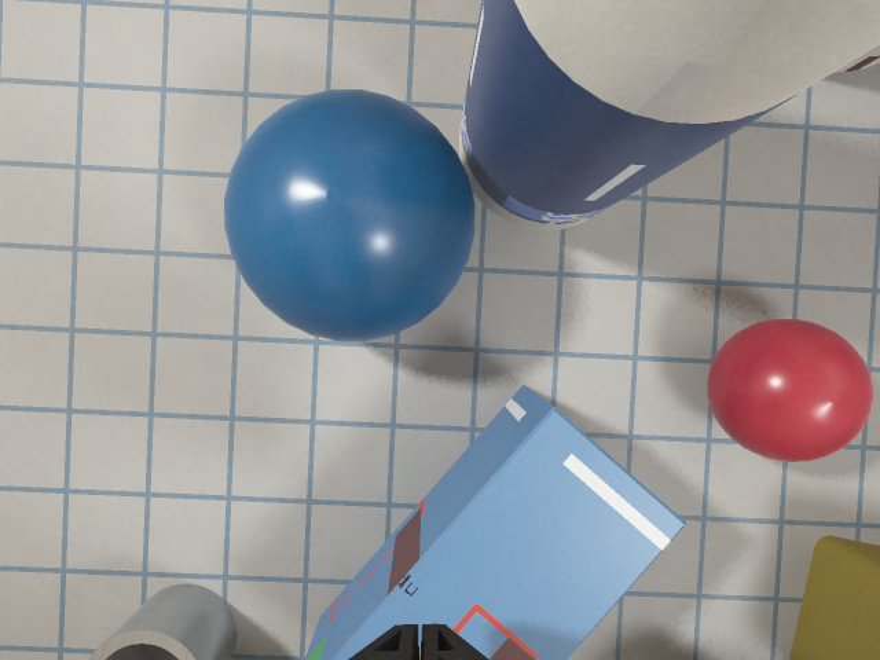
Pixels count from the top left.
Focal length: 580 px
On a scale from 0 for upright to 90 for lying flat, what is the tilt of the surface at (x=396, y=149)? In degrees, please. Approximately 56 degrees
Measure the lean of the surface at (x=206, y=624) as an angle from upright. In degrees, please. Approximately 1 degree
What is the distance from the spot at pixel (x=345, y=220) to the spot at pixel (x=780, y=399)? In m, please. Approximately 0.125 metres
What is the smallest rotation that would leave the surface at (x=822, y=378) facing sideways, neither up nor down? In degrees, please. Approximately 73 degrees
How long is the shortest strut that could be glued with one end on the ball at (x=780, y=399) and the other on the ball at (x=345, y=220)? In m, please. Approximately 0.083 metres
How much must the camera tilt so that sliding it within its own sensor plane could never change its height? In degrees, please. Approximately 2 degrees
